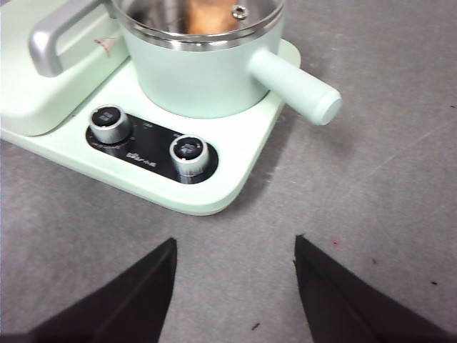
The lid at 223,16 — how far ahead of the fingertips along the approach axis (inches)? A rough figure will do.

Around 9 inches.

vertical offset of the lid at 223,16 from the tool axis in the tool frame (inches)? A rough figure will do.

4 inches up.

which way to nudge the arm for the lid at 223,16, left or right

Left.

